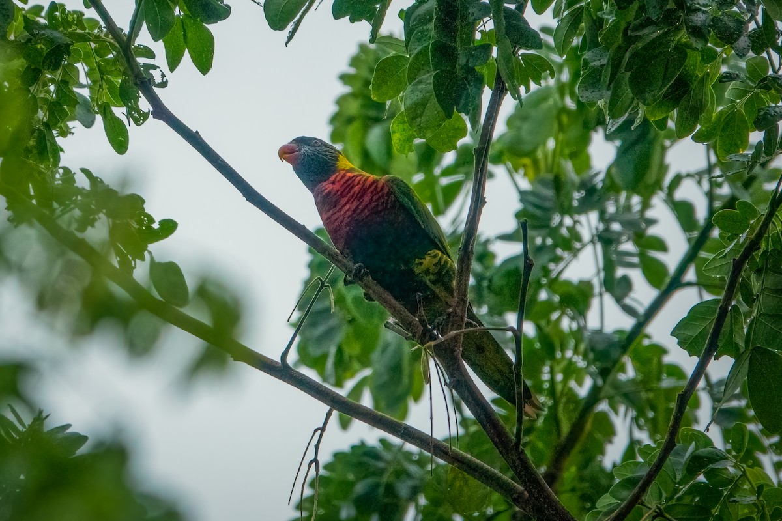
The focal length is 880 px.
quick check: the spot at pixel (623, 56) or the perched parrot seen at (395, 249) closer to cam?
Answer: the spot at pixel (623, 56)
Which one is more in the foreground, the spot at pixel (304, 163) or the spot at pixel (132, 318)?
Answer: the spot at pixel (132, 318)
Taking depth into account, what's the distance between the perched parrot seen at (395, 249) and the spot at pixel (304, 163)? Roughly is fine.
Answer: 15 centimeters
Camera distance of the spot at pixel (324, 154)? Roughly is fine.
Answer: 76 centimeters
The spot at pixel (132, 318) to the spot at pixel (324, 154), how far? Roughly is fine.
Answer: 48 centimeters
